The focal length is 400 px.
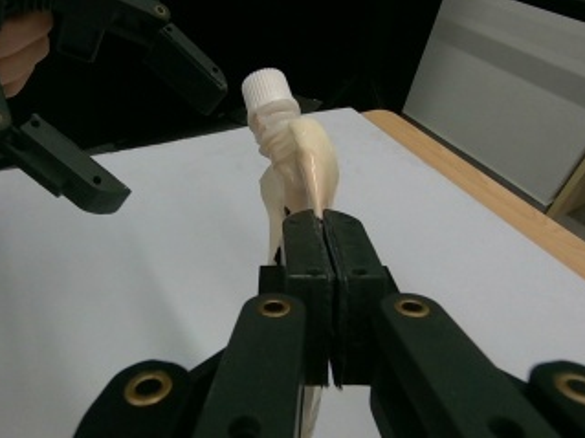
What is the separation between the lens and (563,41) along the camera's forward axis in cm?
119.8

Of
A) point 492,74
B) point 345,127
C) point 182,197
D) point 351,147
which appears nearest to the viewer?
point 182,197

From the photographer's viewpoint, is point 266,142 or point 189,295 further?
point 189,295

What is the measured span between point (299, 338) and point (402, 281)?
1.005 ft

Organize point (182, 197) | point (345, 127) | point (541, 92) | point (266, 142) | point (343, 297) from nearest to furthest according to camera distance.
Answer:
point (343, 297)
point (266, 142)
point (182, 197)
point (345, 127)
point (541, 92)

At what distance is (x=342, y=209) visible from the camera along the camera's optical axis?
0.416 m

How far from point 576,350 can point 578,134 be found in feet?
3.955

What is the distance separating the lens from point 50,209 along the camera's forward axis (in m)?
0.369

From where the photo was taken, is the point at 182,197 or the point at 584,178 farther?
the point at 584,178

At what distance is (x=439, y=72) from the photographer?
1.553 metres

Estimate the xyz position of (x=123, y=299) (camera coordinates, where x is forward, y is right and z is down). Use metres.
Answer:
(0.306, -0.131, 0.063)

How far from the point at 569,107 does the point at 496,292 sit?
1.194 m

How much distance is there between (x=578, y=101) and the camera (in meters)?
1.221

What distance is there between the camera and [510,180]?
148.0 cm

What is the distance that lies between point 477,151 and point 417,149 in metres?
1.135

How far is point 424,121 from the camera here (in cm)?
169.1

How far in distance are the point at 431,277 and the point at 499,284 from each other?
0.062 m

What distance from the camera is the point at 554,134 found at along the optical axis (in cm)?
130.2

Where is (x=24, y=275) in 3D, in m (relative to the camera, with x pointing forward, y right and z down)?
(0.312, -0.214, 0.045)

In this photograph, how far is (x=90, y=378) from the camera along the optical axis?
257mm

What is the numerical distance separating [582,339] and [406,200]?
0.648 feet

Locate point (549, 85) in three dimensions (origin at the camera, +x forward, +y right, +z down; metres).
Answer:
(1.266, 0.810, -0.423)
